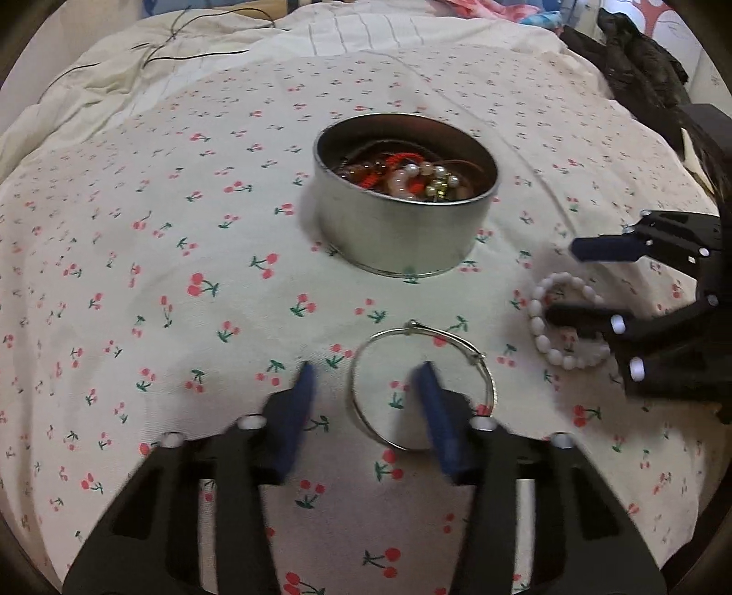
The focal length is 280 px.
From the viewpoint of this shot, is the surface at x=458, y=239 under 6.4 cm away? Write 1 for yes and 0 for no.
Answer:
0
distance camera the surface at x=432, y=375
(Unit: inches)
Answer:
4.2
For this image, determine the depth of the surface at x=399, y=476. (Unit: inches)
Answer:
3.9
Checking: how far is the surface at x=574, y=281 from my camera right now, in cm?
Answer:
14.0
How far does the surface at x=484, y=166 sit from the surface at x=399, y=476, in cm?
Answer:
16.1
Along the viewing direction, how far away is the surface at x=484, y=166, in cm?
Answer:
13.7
